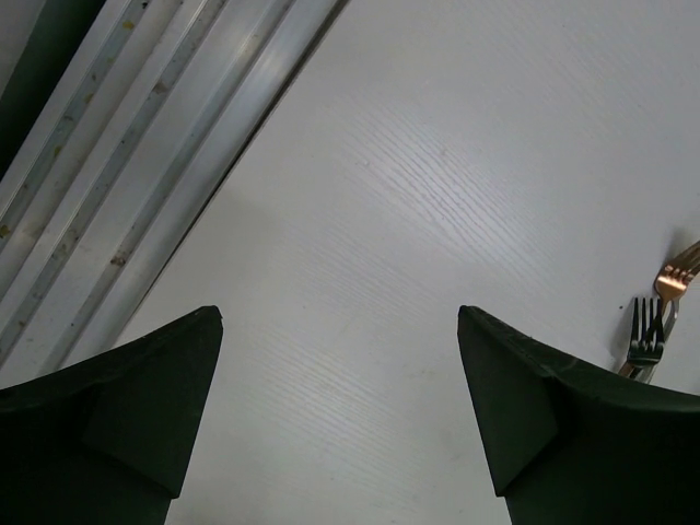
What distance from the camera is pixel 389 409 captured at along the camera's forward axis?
33.6 cm

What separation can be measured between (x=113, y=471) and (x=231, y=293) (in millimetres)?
199

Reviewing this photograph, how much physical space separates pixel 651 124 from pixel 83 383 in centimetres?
38.5

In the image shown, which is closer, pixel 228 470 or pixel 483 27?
pixel 483 27

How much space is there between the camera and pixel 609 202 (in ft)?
1.078

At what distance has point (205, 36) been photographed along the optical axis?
0.246m

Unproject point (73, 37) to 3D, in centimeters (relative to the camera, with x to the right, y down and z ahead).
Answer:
(-16.7, -13.8, 25.4)

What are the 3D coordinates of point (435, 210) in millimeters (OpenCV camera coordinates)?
(57, -40, 296)

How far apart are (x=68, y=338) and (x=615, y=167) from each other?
404mm

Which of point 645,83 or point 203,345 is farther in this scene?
point 645,83

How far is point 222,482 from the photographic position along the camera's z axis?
32.0 cm

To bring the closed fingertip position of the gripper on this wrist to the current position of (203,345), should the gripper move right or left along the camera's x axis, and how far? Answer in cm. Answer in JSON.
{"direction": "left", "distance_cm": 4.1}

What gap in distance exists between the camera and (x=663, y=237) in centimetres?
35.2

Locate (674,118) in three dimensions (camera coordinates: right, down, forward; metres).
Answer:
(0.243, -0.113, 0.320)

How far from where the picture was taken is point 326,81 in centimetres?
25.4

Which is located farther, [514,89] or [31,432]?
[514,89]

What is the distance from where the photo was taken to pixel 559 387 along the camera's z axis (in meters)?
0.077

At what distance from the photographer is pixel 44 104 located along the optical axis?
0.851 feet

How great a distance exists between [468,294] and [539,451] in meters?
0.244

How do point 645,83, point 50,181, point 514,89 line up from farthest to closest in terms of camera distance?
point 645,83, point 514,89, point 50,181

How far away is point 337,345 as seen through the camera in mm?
308

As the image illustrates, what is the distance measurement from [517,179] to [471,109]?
6.2 cm

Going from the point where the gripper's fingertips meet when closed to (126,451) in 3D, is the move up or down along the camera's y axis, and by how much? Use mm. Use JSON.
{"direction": "down", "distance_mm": 22}

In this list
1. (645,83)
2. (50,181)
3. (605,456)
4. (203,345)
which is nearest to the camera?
(605,456)

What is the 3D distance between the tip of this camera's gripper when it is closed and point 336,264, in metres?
0.142

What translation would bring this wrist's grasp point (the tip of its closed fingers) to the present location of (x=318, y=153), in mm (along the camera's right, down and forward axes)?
(-16, -88, 116)

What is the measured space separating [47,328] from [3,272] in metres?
0.042
